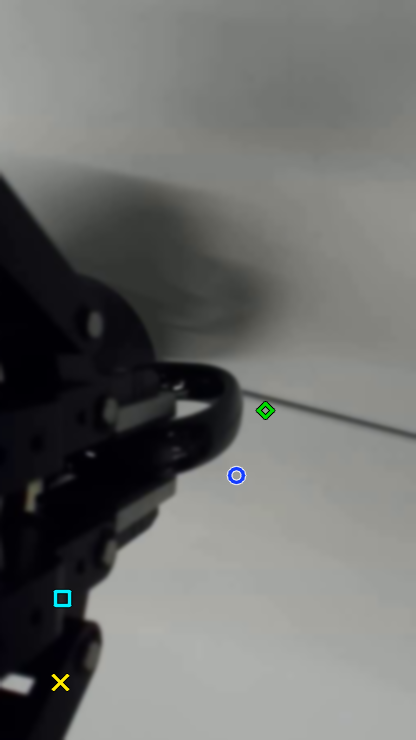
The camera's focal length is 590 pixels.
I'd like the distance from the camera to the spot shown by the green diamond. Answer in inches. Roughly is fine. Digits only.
10
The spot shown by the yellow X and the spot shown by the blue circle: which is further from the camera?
spot shown by the blue circle
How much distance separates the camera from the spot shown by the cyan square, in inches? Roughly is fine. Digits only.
4
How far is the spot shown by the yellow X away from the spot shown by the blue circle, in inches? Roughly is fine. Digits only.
6
